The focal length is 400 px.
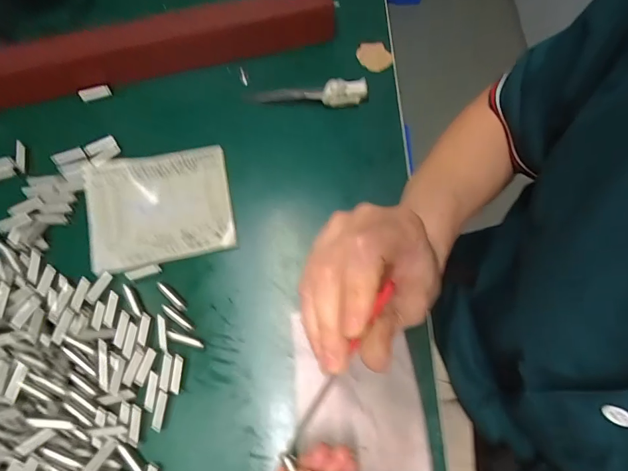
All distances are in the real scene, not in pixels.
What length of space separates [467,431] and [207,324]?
28.4cm

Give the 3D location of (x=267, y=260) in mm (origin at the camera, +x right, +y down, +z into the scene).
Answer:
(-35, 20, 305)

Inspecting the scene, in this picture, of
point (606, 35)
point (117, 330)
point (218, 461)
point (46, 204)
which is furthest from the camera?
point (46, 204)

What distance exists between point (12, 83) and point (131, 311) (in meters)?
0.22

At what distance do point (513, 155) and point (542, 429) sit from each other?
0.20 metres

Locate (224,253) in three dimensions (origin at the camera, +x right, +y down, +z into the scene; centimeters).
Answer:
(-6.8, 1.5, 30.8)

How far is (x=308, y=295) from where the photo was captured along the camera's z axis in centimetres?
18.3

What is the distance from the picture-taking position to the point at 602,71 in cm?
20.7

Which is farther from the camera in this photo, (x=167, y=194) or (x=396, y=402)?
(x=167, y=194)

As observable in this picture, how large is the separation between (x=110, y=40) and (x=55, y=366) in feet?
0.82

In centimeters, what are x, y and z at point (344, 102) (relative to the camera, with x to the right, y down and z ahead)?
(2.7, -11.2, 34.5)

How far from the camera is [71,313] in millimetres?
288

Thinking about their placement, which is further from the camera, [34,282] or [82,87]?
[82,87]

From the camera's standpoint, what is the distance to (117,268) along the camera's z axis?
30.7 centimetres

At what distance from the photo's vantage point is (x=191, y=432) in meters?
0.26

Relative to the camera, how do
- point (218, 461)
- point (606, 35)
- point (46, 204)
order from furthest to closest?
point (46, 204), point (218, 461), point (606, 35)

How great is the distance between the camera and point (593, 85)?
21.6 cm

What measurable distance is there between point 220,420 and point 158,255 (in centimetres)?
13.0

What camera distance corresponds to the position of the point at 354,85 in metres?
0.34

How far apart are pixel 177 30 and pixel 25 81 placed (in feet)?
0.44

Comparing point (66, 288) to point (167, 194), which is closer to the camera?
point (66, 288)

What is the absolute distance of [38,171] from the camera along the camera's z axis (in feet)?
1.08

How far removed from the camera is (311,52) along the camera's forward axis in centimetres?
37.6
